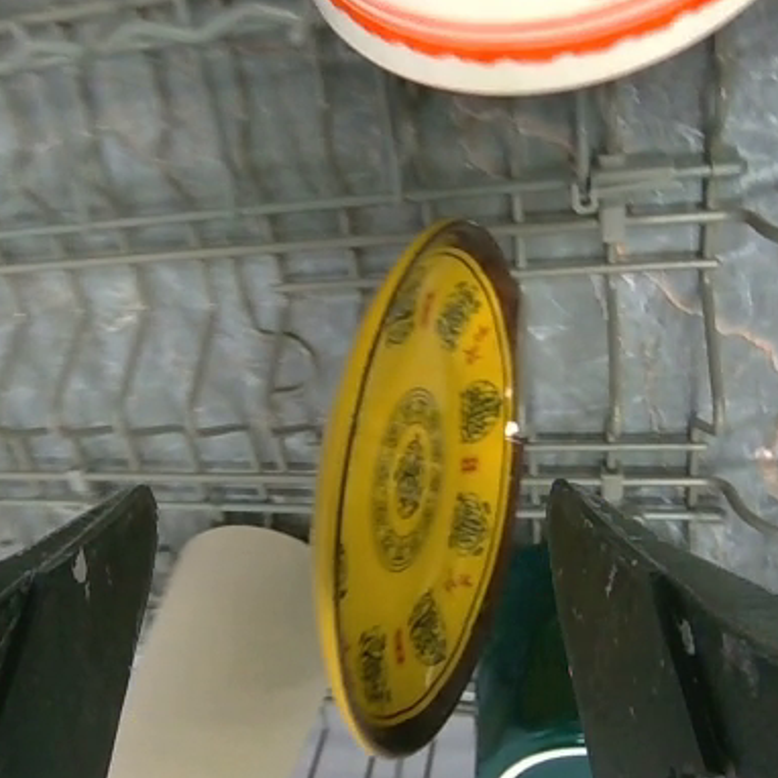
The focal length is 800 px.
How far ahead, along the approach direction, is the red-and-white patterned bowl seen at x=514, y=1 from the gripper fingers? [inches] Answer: 2.5 in.
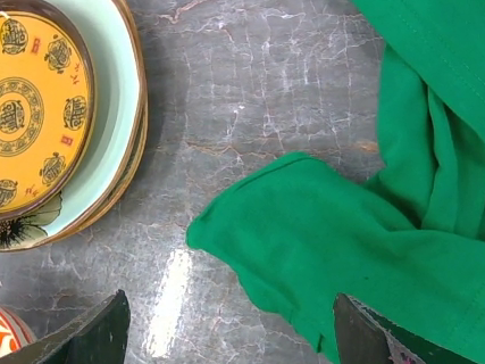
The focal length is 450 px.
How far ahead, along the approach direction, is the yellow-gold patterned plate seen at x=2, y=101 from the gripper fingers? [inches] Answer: 7.7 in.
